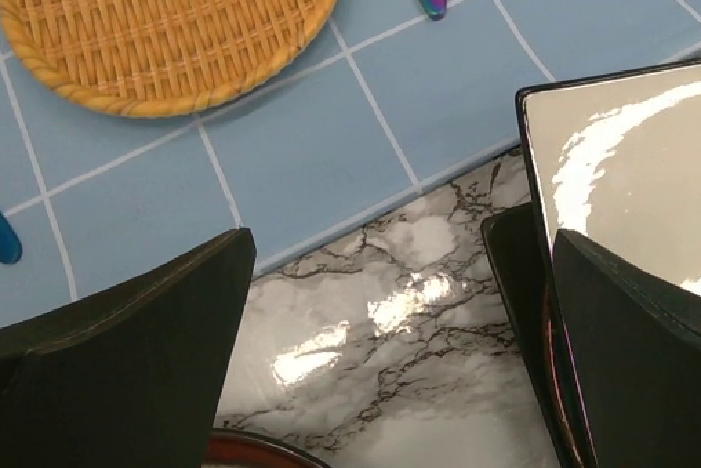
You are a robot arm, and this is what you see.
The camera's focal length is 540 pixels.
**How should I move, left or right, to get my gripper in line with the dark square plate @ column 511, row 268?**
right

**In the direction the gripper is pointing, how far off is the dark square plate @ column 511, row 268? (in centimeters)**
3.7

